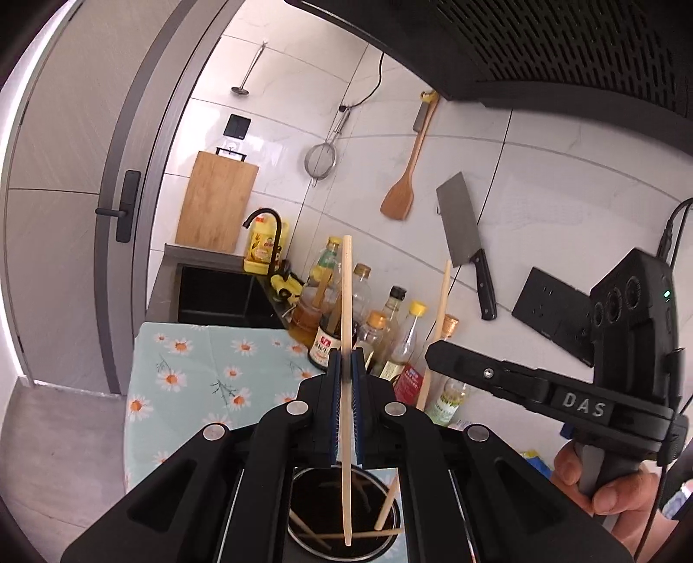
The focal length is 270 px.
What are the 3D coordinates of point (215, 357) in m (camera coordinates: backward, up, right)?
(-0.505, -0.142, -0.282)

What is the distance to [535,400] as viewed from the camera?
0.088m

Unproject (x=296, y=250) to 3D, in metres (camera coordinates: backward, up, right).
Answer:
(-1.083, 0.164, -0.215)

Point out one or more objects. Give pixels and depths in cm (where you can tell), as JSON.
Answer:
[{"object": "cleaver", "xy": [466, 234], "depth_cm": 46.0}, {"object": "pale wooden chopstick", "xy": [347, 295]}, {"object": "round dark holder", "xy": [316, 494], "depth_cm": 19.8}]

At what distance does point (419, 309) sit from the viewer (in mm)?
485

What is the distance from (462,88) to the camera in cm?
41.6

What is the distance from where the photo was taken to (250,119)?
2.673ft

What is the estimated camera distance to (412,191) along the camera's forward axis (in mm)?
595

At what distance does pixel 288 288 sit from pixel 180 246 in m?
0.471

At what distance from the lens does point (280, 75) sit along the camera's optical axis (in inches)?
30.45

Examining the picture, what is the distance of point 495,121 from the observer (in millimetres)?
411

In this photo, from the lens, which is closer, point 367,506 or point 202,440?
point 202,440

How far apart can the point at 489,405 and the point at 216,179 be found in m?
1.063

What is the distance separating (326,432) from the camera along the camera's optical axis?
0.072 m

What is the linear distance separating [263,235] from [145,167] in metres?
0.569

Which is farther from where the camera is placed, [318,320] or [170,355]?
[318,320]

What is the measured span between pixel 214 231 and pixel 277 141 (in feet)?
1.417

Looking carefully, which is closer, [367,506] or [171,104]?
[367,506]
